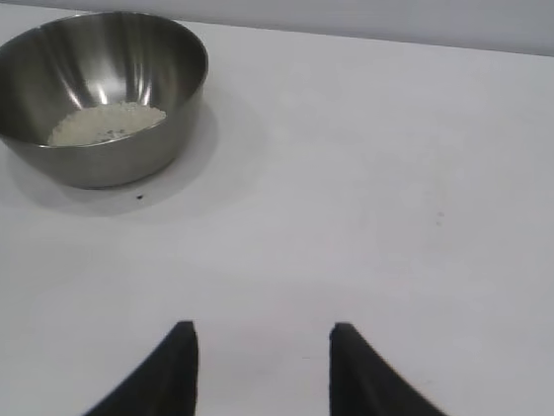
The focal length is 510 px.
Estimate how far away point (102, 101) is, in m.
0.52
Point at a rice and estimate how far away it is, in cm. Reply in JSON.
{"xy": [106, 123], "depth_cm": 50.3}
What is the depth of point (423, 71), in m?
0.57
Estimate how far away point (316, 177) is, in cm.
45.5
